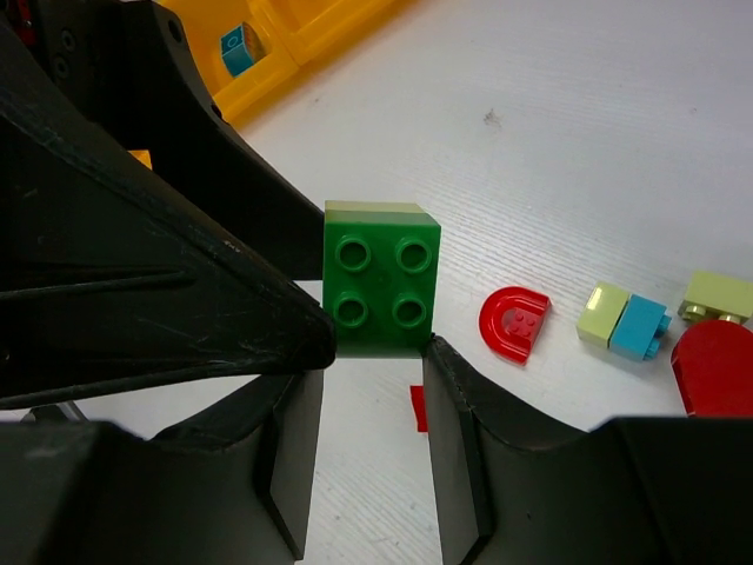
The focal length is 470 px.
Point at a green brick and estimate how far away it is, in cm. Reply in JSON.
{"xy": [380, 244], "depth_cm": 12.3}
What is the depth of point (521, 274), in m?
0.33
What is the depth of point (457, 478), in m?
0.08
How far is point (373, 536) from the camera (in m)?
0.32
